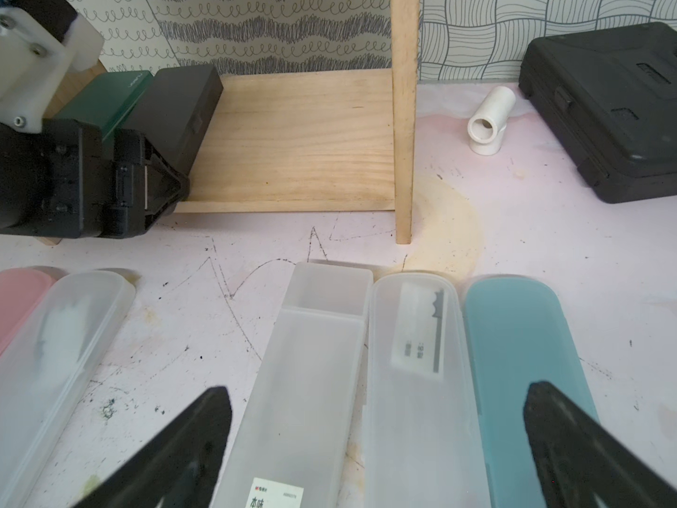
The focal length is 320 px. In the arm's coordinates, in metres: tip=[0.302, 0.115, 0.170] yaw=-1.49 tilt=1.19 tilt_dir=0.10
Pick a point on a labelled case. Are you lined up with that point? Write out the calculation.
Labelled case: pixel (304, 383)
Where the gripper would land if lowered straight down: (389, 463)
Offset right in the picture ≈ -0.061 m
Offset up in the picture ≈ 0.043 m
Picture right, in the arm's axes = (cos(yaw), sin(yaw)) = (cos(-1.49), sin(-1.49)) = (0.081, -0.997)
Picture up, in the arm's axes = (-sin(yaw), cos(yaw)) = (0.997, 0.081)
Move = offset right × picture right + offset up × picture up = -0.061 × (0.081, -0.997) + 0.043 × (0.997, 0.081) = (0.038, 0.064) m
New position = tip + move = (0.302, 0.115) + (0.038, 0.064) = (0.340, 0.179) m
Distance to move = √(0.038² + 0.064²) = 0.074 m
Lined up (within 0.02 m)? 0.074 ≥ 0.02, so no
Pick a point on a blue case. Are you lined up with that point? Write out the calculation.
Blue case: pixel (518, 360)
Where the gripper would land if lowered straight down: (389, 463)
Offset right in the picture ≈ 0.095 m
Offset up in the picture ≈ 0.058 m
Picture right, in the arm's axes = (cos(yaw), sin(yaw)) = (cos(-1.49), sin(-1.49)) = (0.081, -0.997)
Picture up, in the arm's axes = (-sin(yaw), cos(yaw)) = (0.997, 0.081)
Move = offset right × picture right + offset up × picture up = 0.095 × (0.081, -0.997) + 0.058 × (0.997, 0.081) = (0.066, -0.090) m
New position = tip + move = (0.302, 0.115) + (0.066, -0.090) = (0.368, 0.025) m
Distance to move = √(0.066² + (-0.090)²) = 0.112 m
Lined up (within 0.02 m)? 0.112 ≥ 0.02, so no
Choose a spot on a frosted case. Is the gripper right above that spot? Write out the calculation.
Frosted case: pixel (416, 383)
Where the gripper would land if lowered straight down: (389, 463)
Offset right in the picture ≈ 0.020 m
Offset up in the picture ≈ 0.044 m
Picture right, in the arm's axes = (cos(yaw), sin(yaw)) = (cos(-1.49), sin(-1.49)) = (0.081, -0.997)
Picture up, in the arm's axes = (-sin(yaw), cos(yaw)) = (0.997, 0.081)
Move = offset right × picture right + offset up × picture up = 0.020 × (0.081, -0.997) + 0.044 × (0.997, 0.081) = (0.045, -0.016) m
New position = tip + move = (0.302, 0.115) + (0.045, -0.016) = (0.347, 0.099) m
Distance to move = √(0.045² + (-0.016)²) = 0.048 m
Lined up (within 0.02 m)? 0.048 ≥ 0.02, so no
